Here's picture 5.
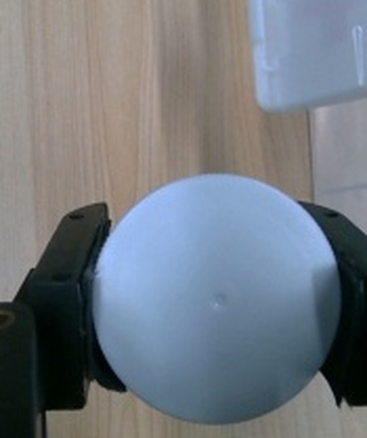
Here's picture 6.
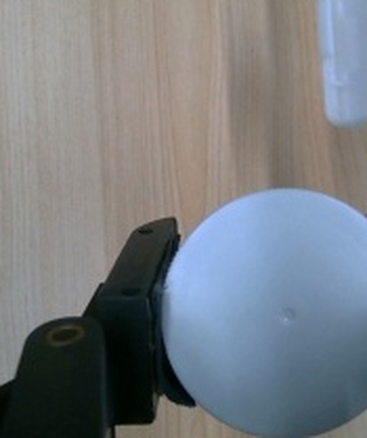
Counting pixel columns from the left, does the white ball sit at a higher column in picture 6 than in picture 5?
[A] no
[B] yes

B

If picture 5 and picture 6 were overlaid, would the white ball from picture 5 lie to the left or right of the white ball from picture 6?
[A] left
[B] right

A

